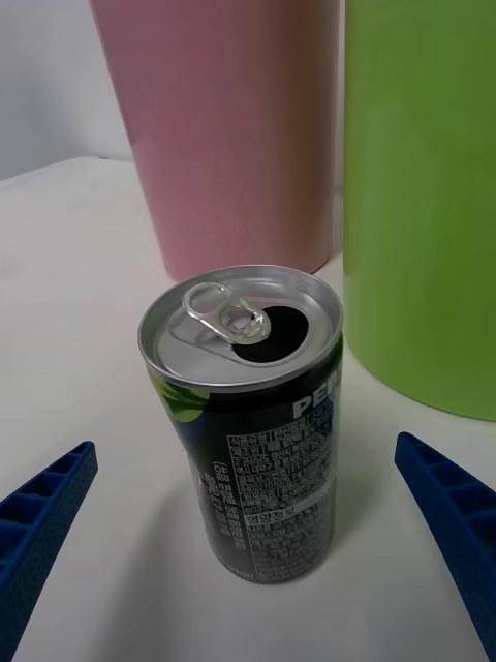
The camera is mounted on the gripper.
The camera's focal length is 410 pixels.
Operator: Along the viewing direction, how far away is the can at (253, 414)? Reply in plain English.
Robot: The camera depth at the can at (253, 414) is 3.5in.
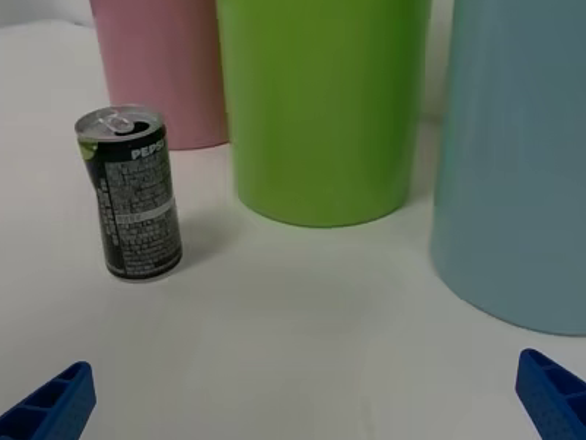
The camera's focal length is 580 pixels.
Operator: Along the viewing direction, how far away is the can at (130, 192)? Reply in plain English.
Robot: The camera depth at the can at (130, 192) is 13.4in.
